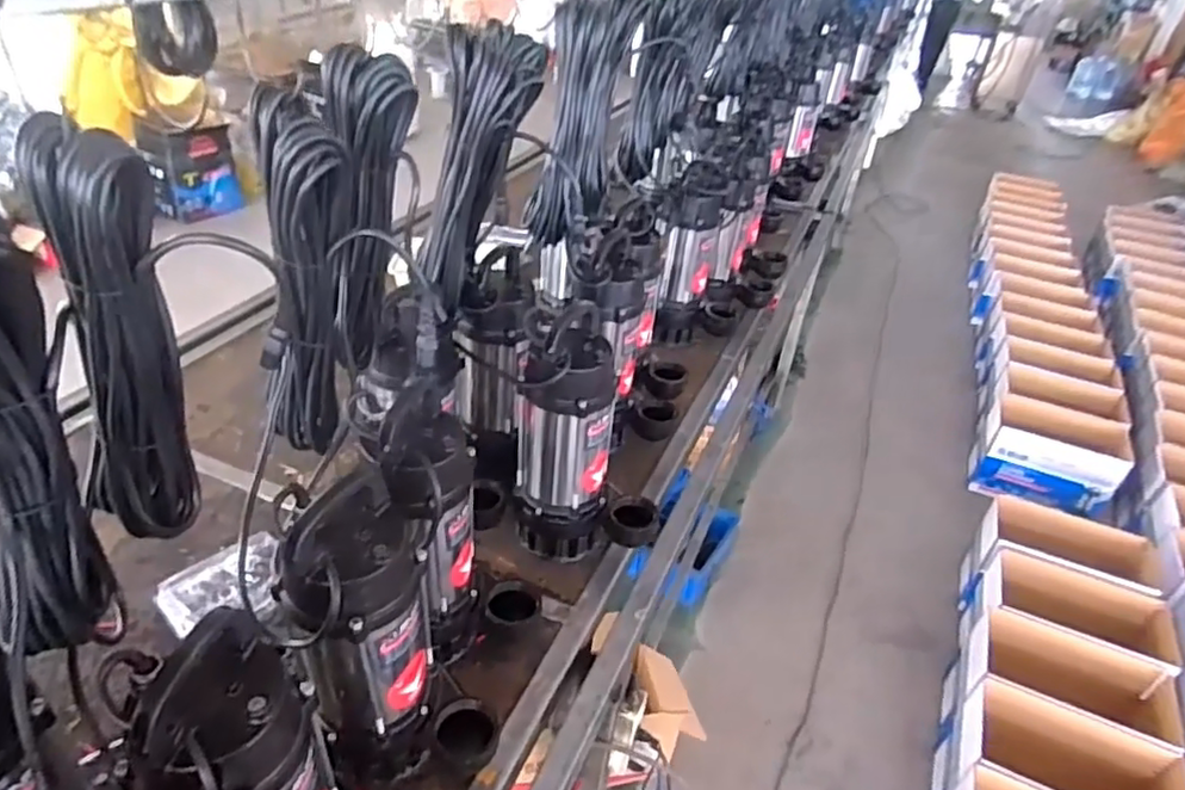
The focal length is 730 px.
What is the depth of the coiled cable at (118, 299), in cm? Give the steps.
Edges: (64, 117), (160, 537)
Physical span ≈ 33.1 cm
Apparent span = sqrt((160 - 64)^2 + (537 - 117)^2) = 431 px
Depth = focal length * physical span / apparent span = 730 * 33.1 / 431 = 56.1 cm
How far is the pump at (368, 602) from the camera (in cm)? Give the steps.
Edges: (362, 464), (385, 778)
Physical span ≈ 31.2 cm
Apparent span = sqrt((385 - 362)^2 + (778 - 464)^2) = 315 px
Depth = focal length * physical span / apparent span = 730 * 31.2 / 315 = 72.3 cm
